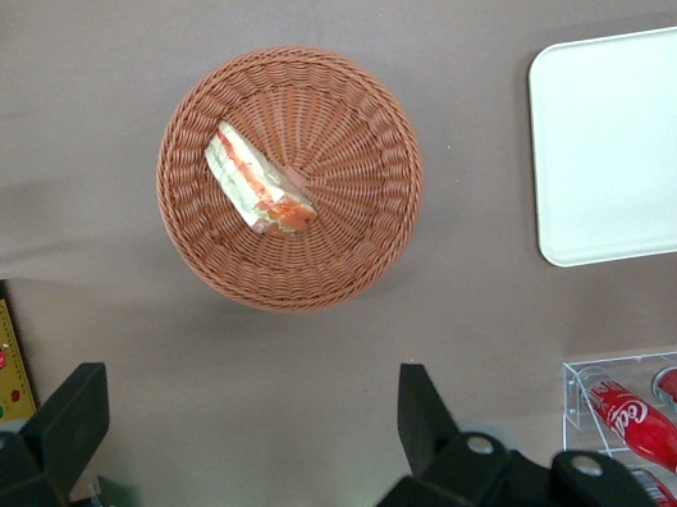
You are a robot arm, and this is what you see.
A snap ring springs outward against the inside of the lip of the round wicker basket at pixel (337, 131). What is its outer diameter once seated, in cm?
27.4
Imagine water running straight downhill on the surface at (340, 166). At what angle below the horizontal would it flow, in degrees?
1
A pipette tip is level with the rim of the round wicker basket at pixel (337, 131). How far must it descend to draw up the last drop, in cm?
4.2
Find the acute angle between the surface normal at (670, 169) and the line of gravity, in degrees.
0
